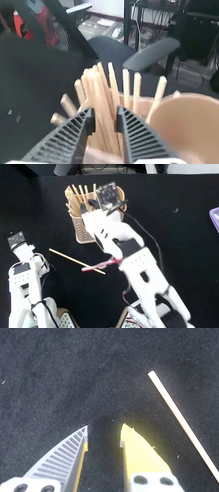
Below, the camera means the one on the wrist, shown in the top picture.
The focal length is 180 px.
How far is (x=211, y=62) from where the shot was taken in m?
1.57

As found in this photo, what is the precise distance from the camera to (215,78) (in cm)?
131.1

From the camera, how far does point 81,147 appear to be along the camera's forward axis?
10.2 centimetres

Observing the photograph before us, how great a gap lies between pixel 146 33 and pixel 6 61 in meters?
1.56

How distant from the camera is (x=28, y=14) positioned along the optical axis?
1.681 feet

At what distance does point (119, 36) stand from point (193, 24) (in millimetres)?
704

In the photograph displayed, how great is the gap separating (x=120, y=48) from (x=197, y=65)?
3.108ft

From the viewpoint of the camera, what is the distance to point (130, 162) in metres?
0.08

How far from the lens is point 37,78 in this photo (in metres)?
0.45

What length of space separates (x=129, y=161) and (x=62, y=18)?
0.38 meters

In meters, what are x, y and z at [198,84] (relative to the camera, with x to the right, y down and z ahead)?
(0.686, 0.020, 1.396)

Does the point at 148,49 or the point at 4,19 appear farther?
the point at 4,19

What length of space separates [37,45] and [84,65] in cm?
19.2

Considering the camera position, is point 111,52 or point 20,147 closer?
point 20,147

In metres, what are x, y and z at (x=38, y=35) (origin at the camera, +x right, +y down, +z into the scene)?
(-0.235, -0.154, 0.594)

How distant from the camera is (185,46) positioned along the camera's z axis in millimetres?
1632

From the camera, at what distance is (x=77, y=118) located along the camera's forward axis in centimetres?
11.7

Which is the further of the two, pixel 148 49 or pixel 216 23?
pixel 216 23

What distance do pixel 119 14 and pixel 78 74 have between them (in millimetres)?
1796

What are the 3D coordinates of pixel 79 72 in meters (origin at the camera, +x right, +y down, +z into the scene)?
(-0.077, -0.025, 0.460)

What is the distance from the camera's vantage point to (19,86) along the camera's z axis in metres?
0.44

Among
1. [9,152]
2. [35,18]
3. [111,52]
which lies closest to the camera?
[9,152]

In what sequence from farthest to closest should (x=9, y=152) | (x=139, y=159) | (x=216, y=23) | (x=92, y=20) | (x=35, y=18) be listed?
(x=92, y=20), (x=216, y=23), (x=35, y=18), (x=9, y=152), (x=139, y=159)
